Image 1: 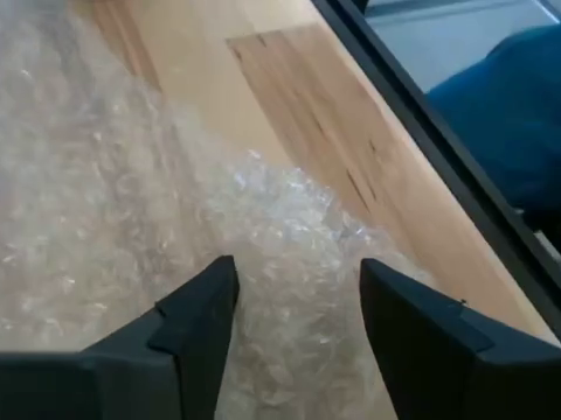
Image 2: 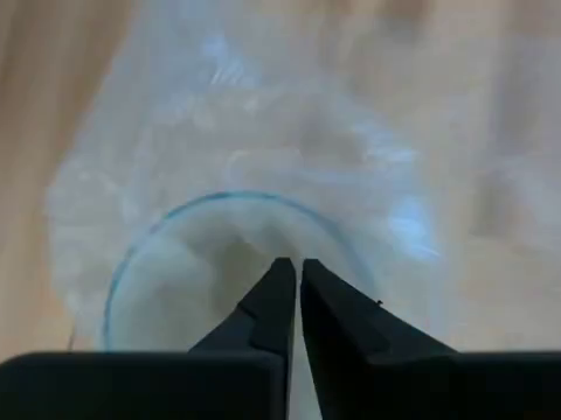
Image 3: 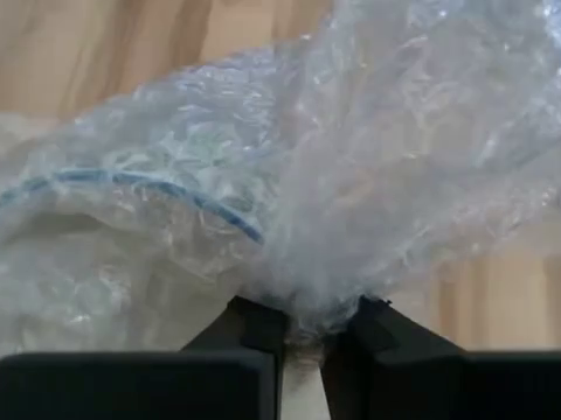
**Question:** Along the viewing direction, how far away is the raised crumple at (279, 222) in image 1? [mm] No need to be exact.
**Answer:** ~125mm

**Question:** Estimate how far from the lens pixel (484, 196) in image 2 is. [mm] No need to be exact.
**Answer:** ~220mm

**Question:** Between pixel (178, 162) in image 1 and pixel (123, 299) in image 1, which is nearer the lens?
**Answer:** pixel (123, 299) in image 1

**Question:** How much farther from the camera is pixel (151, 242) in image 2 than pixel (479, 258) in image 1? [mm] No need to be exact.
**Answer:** 85mm

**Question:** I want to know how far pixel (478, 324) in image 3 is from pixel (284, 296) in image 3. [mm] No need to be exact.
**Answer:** ~178mm

